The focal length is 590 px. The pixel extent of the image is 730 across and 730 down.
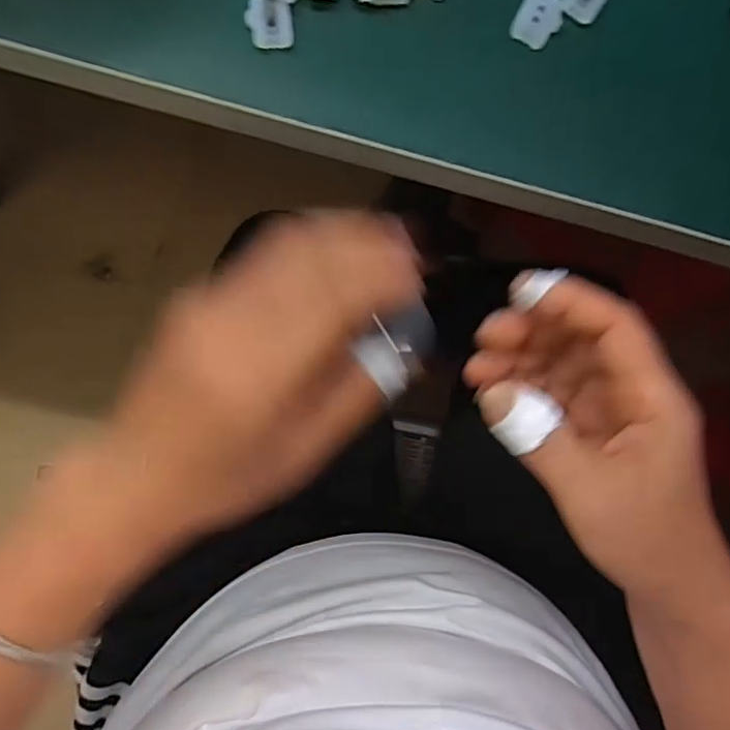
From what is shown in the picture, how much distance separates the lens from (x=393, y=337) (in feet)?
0.762

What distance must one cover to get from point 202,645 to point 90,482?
0.598 feet

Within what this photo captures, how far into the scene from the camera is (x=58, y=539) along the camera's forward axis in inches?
8.80

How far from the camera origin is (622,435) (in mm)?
228

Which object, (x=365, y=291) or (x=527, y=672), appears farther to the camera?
(x=527, y=672)

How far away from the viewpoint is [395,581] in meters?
0.365

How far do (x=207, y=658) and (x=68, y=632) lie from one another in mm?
135

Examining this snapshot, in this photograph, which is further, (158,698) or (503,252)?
(503,252)

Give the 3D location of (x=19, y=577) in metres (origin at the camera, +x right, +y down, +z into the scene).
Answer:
(-0.130, 0.081, 0.220)

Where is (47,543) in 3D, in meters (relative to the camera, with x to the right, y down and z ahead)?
(-0.120, 0.068, 0.222)

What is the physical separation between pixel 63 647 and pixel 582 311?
9.70 inches

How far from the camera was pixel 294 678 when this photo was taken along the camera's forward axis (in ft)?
0.969

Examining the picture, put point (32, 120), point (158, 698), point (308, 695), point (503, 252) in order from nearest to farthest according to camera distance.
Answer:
point (308, 695) → point (158, 698) → point (503, 252) → point (32, 120)

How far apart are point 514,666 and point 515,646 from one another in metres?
0.014

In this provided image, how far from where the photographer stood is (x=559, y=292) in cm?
23.4

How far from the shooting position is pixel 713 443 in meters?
0.854

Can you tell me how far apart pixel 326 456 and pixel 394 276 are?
76mm

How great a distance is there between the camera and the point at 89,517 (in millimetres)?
226

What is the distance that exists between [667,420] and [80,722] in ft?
1.418

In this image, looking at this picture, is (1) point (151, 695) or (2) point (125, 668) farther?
(2) point (125, 668)

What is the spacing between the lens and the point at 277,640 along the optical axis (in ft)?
1.081

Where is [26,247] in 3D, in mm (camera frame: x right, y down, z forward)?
(-611, -208, 1111)

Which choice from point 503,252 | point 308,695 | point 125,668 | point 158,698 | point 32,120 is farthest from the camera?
point 32,120
